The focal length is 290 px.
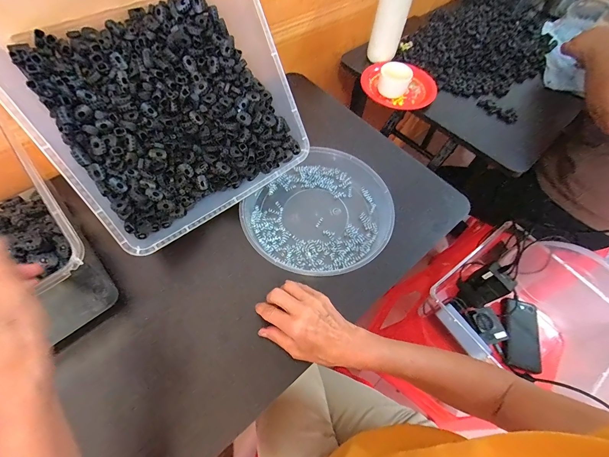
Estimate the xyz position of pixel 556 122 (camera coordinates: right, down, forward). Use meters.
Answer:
(0.562, -0.237, 0.642)

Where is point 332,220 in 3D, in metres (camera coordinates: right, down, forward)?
(0.046, -0.014, 0.474)

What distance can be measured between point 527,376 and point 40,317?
0.830 metres

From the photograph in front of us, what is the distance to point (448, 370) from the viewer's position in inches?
13.93

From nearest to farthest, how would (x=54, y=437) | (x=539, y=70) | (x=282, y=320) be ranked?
(x=54, y=437)
(x=282, y=320)
(x=539, y=70)

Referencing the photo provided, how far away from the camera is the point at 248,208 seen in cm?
47.5

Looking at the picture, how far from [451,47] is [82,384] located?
3.184 ft

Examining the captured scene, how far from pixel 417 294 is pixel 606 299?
53.2 centimetres

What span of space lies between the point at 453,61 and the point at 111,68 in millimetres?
728

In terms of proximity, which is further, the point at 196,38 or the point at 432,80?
the point at 432,80

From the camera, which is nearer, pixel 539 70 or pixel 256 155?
pixel 256 155

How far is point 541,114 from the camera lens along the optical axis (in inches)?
26.21

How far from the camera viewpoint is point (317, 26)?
0.680 metres

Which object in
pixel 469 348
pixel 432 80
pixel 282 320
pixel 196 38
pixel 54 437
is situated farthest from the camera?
pixel 432 80

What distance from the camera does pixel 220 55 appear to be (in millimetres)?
418

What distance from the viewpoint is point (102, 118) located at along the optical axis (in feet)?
1.220

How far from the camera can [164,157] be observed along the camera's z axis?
1.318ft

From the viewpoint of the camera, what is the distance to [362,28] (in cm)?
70.7

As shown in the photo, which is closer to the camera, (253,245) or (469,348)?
(253,245)

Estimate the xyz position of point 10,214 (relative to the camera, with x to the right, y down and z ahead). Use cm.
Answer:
(-42.4, -2.0, 41.3)

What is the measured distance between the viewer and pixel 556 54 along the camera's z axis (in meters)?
0.716

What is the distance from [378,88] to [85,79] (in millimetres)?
552

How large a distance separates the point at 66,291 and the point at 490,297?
0.812m
